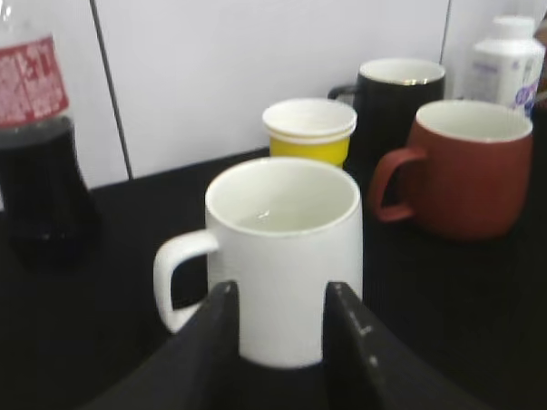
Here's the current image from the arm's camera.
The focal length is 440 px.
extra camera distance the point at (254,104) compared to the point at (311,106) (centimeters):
10
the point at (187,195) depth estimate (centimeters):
40
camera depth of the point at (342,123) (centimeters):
35
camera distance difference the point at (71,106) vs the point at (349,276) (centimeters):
15
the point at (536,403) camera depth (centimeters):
22
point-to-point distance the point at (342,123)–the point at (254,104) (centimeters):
15
